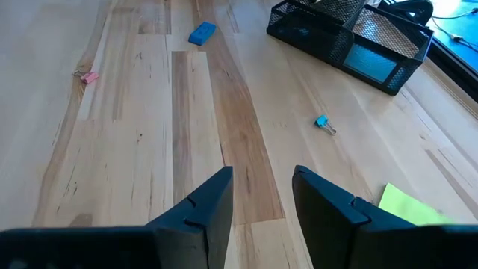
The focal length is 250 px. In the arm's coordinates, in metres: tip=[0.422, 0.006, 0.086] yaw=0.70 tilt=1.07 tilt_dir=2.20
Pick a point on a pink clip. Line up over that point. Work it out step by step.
Pink clip: at (88, 78)
Spot straight below the gripper: (242, 242)
Offset right in the image ≈ -0.170 m
Offset up in the image ≈ 0.160 m
Image right, in the arm's axes = (cos(yaw), sin(yaw)) = (cos(0.70), sin(0.70)) = (0.765, 0.644)
Image up, in the arm's axes = (-sin(yaw), cos(yaw)) = (-0.644, 0.765)
Move = offset right * image right + offset up * image up = -0.170 * (0.765, 0.644) + 0.160 * (-0.644, 0.765) = (-0.233, 0.013) m
Target = tip + move = (0.422, 0.006) + (-0.233, 0.013) = (0.189, 0.019) m
Length of the move = sqrt((-0.233)^2 + 0.013^2) = 0.233 m
Already lined up (within 0.02 m)? 0.233 >= 0.02, so no
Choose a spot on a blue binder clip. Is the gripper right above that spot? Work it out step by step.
Blue binder clip: at (323, 123)
Spot straight below the gripper: (242, 242)
Offset right in the image ≈ 0.085 m
Offset up in the image ≈ 0.124 m
Image right, in the arm's axes = (cos(yaw), sin(yaw)) = (cos(0.70), sin(0.70)) = (0.765, 0.644)
Image up, in the arm's axes = (-sin(yaw), cos(yaw)) = (-0.644, 0.765)
Move = offset right * image right + offset up * image up = 0.085 * (0.765, 0.644) + 0.124 * (-0.644, 0.765) = (-0.015, 0.150) m
Target = tip + move = (0.422, 0.006) + (-0.015, 0.150) = (0.407, 0.156) m
Length of the move = sqrt((-0.015)^2 + 0.150^2) = 0.151 m
Lined up (within 0.02 m)? 0.151 >= 0.02, so no
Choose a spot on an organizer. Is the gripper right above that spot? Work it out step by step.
Organizer: at (369, 42)
Spot straight below the gripper: (242, 242)
Offset right in the image ≈ 0.196 m
Offset up in the image ≈ 0.303 m
Image right, in the arm's axes = (cos(yaw), sin(yaw)) = (cos(0.70), sin(0.70)) = (0.765, 0.644)
Image up, in the arm's axes = (-sin(yaw), cos(yaw)) = (-0.644, 0.765)
Move = offset right * image right + offset up * image up = 0.196 * (0.765, 0.644) + 0.303 * (-0.644, 0.765) = (-0.045, 0.358) m
Target = tip + move = (0.422, 0.006) + (-0.045, 0.358) = (0.377, 0.364) m
Length of the move = sqrt((-0.045)^2 + 0.358^2) = 0.361 m
Lined up (within 0.02 m)? 0.361 >= 0.02, so no
